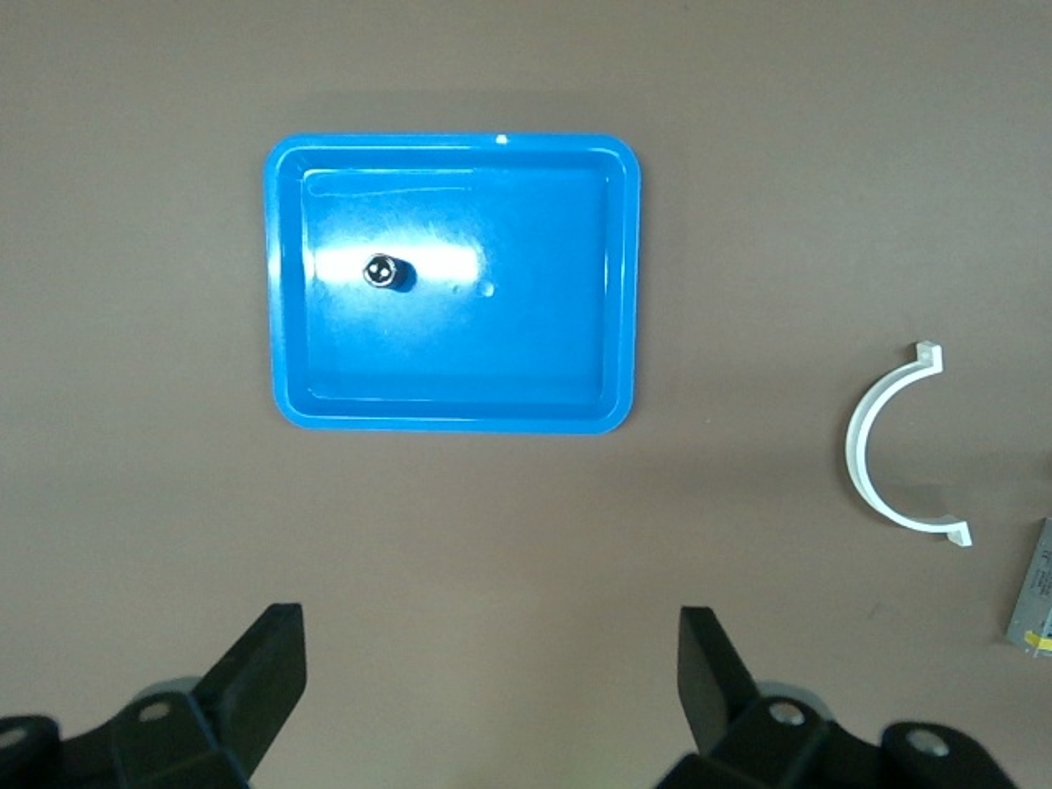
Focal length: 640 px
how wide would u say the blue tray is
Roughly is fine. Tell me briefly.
Around 33 cm, I'd say.
